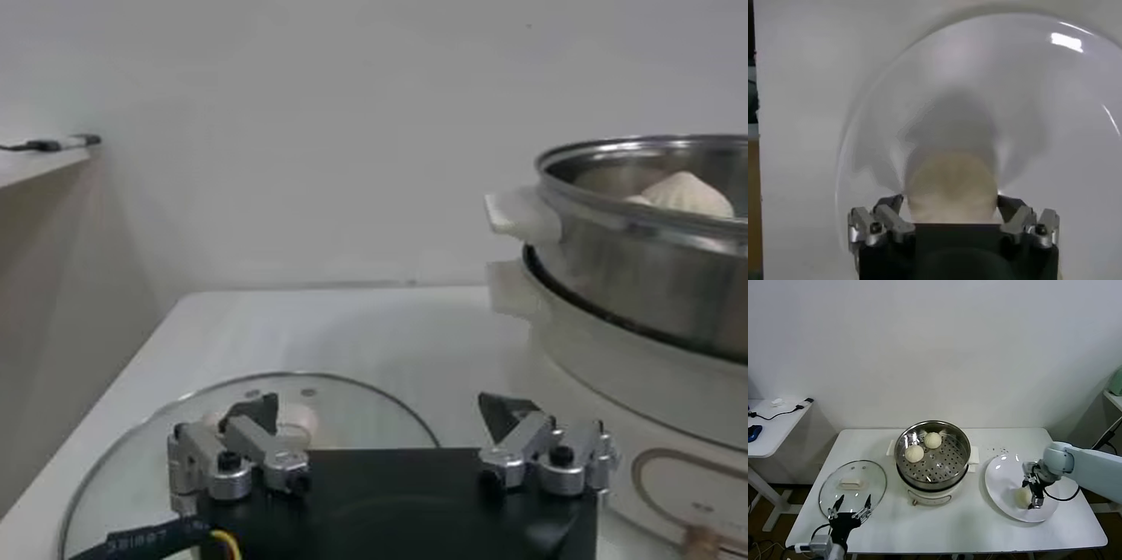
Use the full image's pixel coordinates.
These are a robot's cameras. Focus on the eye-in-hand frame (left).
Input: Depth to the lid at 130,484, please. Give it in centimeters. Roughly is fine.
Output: 38 cm
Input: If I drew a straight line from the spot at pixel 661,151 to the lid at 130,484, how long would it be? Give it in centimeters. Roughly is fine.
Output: 53 cm
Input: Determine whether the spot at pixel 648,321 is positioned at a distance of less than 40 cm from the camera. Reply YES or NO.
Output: YES
